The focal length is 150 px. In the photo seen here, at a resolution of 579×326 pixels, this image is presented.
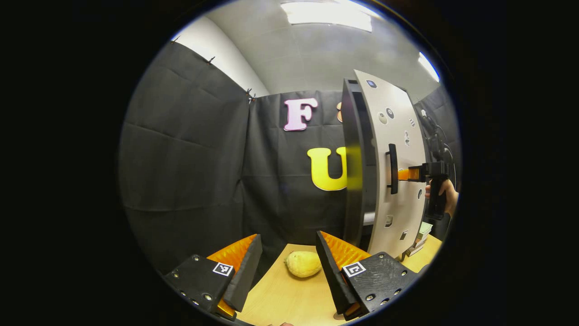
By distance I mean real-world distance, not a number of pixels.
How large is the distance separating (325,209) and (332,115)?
0.743 metres

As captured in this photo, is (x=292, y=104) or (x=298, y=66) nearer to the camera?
(x=292, y=104)

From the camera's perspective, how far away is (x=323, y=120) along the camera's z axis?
3.186 feet

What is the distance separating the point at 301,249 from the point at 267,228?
29.1 centimetres

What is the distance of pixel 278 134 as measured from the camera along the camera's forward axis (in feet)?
3.430

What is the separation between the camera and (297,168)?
0.943 metres

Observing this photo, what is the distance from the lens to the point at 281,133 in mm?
1040

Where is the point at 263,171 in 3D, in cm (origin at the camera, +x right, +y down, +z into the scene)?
(-17.4, 5.3, 100.7)

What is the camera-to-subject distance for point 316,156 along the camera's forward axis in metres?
0.909

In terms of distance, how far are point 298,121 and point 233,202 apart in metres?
0.817

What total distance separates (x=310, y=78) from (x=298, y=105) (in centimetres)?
187.4

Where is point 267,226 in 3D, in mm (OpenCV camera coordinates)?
(-145, 489, 928)

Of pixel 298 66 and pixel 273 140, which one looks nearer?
pixel 273 140

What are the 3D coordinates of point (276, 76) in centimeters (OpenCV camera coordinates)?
(-21.9, -199.6, 233.5)

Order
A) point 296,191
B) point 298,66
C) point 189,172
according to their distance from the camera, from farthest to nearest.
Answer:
point 298,66 → point 296,191 → point 189,172

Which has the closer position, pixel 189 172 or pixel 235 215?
pixel 189 172

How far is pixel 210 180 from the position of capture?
31.13 inches

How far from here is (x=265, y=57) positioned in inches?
71.30

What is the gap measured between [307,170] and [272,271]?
721 mm

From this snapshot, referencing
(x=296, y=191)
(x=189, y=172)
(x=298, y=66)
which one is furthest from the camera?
(x=298, y=66)

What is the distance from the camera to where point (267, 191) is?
3.169 ft

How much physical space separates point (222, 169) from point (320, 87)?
2683 millimetres

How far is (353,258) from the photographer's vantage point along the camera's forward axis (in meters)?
0.085
